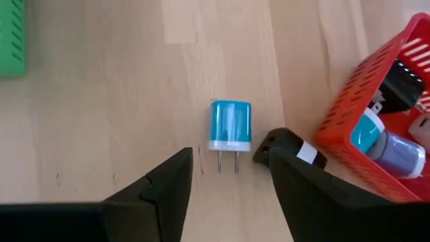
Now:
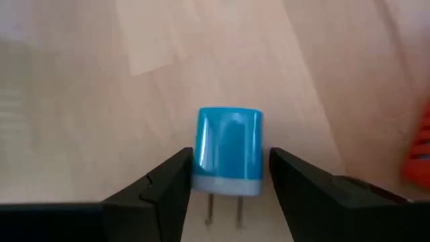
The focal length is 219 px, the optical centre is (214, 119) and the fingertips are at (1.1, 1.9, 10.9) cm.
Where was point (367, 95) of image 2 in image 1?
[306, 89]
